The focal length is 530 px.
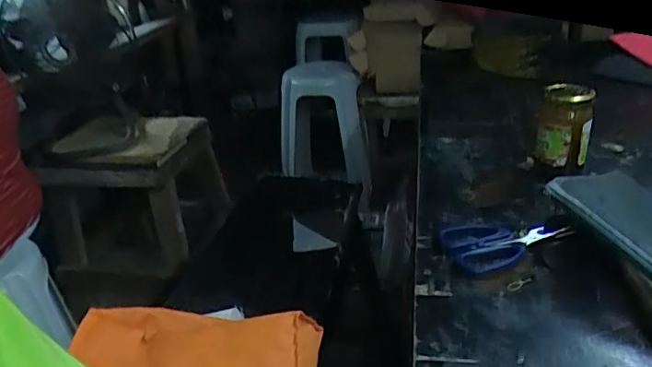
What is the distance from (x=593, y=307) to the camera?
0.459m

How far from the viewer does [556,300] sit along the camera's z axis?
477mm

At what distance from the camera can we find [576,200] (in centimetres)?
48.2

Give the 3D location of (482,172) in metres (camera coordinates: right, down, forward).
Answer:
(0.202, -0.014, 0.688)

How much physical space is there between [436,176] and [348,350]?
65.8 centimetres

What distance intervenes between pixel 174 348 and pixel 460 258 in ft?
1.387

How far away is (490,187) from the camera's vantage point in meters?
0.664

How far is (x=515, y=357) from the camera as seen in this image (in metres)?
0.427

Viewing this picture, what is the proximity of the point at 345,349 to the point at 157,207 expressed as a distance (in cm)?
75.6

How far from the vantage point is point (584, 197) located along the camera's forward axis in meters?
0.491

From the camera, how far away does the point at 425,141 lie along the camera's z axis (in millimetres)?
846

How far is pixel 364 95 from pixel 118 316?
1.418 metres

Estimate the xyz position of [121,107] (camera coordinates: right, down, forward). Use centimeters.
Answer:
(-67.1, -24.9, 174.4)

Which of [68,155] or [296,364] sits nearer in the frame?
[296,364]

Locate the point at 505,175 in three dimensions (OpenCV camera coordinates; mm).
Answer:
(226, -10, 671)

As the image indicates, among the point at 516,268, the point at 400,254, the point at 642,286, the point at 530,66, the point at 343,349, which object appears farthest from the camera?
the point at 400,254

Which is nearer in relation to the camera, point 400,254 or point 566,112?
point 566,112

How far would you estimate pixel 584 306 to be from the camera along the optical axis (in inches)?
18.23

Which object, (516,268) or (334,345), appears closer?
(516,268)

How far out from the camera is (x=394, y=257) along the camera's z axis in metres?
1.520

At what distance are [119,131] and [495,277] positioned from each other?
151.3 centimetres

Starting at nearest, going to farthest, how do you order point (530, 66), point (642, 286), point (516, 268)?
point (642, 286) < point (516, 268) < point (530, 66)

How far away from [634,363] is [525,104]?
1.483ft
